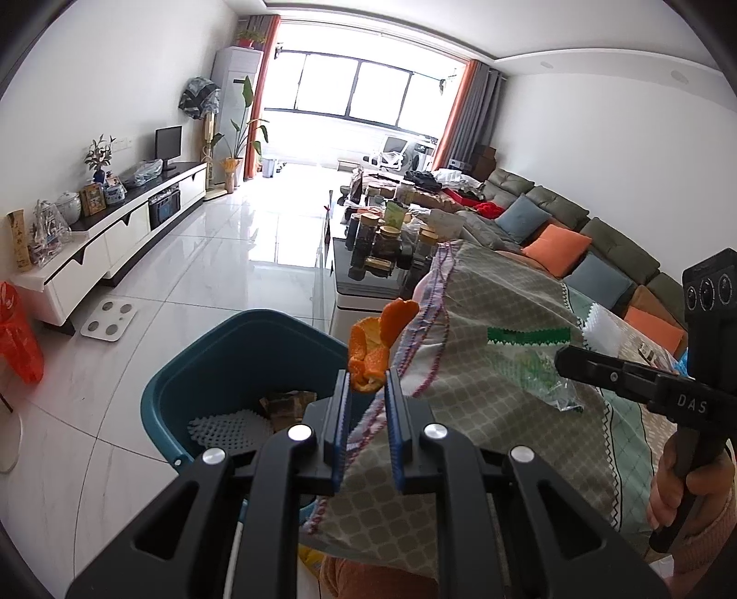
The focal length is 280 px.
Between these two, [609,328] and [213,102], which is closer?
[609,328]

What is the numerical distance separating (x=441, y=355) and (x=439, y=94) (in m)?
5.267

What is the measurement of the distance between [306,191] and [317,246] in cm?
145.6

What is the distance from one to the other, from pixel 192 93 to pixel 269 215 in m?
1.553

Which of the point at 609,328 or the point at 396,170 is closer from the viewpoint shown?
the point at 609,328

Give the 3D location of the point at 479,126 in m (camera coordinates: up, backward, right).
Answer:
(2.391, -2.993, 1.460)

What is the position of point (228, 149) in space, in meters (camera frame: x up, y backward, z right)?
(1.707, -2.462, -1.528)

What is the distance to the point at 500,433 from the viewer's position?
0.166 metres

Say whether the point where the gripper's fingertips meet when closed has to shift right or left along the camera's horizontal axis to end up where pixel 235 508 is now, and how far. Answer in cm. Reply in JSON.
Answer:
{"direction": "left", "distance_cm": 3.7}

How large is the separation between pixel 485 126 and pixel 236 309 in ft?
12.285

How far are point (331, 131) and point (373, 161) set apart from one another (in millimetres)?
1102

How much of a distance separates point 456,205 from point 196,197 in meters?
2.346

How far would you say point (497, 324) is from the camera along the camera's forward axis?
28.1 centimetres

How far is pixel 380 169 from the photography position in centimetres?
352.1

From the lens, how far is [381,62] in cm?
340.0

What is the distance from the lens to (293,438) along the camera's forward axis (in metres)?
0.076

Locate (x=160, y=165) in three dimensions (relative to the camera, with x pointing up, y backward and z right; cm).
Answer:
(106.7, -150.8, -158.3)

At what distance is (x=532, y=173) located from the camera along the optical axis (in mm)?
2421

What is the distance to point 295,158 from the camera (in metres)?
4.105

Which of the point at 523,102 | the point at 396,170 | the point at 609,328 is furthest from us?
the point at 396,170

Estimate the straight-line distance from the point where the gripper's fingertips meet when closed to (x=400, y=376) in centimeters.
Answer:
7.9

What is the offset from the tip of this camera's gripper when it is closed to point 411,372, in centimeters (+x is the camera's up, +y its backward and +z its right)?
(-1.5, -7.7, 3.2)

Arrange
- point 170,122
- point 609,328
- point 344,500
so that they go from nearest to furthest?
point 344,500, point 609,328, point 170,122

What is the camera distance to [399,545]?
0.363 feet

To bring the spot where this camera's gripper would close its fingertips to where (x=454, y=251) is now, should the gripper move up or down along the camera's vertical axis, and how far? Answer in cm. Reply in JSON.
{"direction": "up", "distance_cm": 12.2}

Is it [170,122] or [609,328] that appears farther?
[170,122]

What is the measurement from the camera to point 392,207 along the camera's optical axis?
4.011ft
